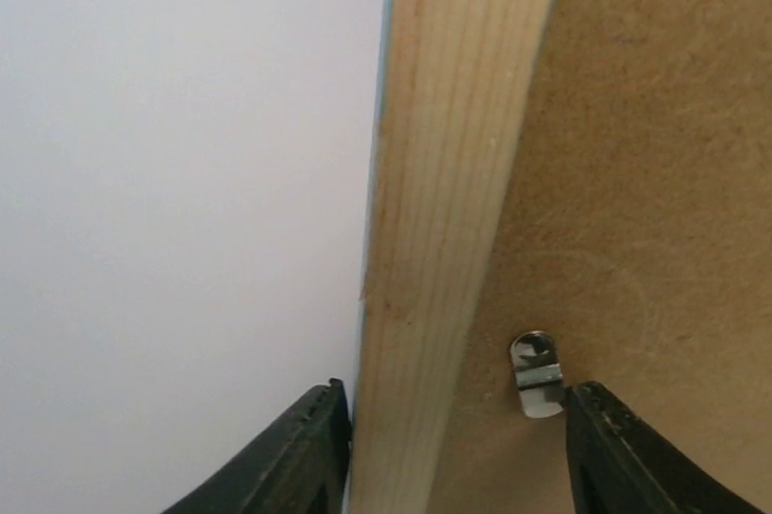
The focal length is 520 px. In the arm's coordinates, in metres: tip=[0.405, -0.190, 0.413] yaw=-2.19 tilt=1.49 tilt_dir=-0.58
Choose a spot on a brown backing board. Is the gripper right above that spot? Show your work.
Brown backing board: pixel (725, 243)
Where the gripper would land: (477, 438)
Gap right in the picture: about 0.056 m
Gap up in the picture: about 0.011 m
Picture right, in the arm's axes = (cos(yaw), sin(yaw)) = (cos(-2.19), sin(-2.19)) = (-0.580, -0.814)
Picture up, in the arm's axes = (-sin(yaw), cos(yaw)) = (0.814, -0.580)
Move = gap right * picture right + gap up * picture up = 0.056 * (-0.580, -0.814) + 0.011 * (0.814, -0.580) = (-0.024, -0.052) m
Target = tip + move = (0.405, -0.190) + (-0.024, -0.052) = (0.381, -0.242) m
Distance to move = sqrt((-0.024)^2 + (-0.052)^2) = 0.057 m
Lined up (within 0.02 m)? 0.057 >= 0.02, so no
